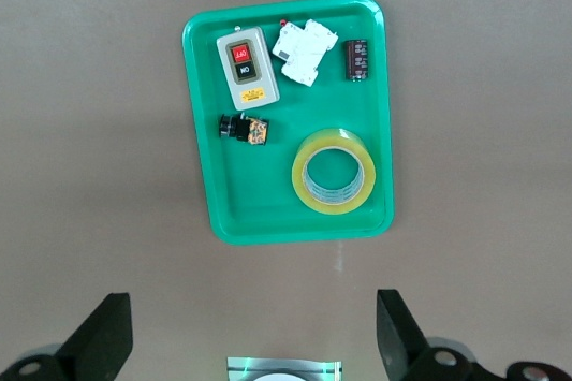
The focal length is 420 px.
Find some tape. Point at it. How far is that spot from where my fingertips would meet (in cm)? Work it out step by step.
Where the fingertips would meet: pixel (256, 299), depth ≈ 16.4 cm
Tape: pixel (325, 201), depth ≈ 56.7 cm
Forward = object depth - fingertip depth = 56.7 - 16.4 = 40.3 cm
Right of the fingertips ≈ 6.9 cm
Down from the fingertips ≈ 1.8 cm
Total distance = sqrt(forward^2 + right^2 + down^2) = sqrt(40.3^2 + 6.9^2 + 1.8^2) = 40.9 cm
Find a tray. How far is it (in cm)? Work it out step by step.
Position in the image: (255, 207)
Edges: (281, 3), (298, 240)
Apparent size = sqrt((298 - 281)^2 + (240 - 3)^2) = 238 px
Real size ≈ 33.0 cm
Distance from the camera = focal length * real size / apparent size = 420 * 33.0 / 238 = 58.2 cm
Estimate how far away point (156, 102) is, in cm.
59.6
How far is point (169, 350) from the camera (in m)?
0.70
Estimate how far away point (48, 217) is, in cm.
65.8
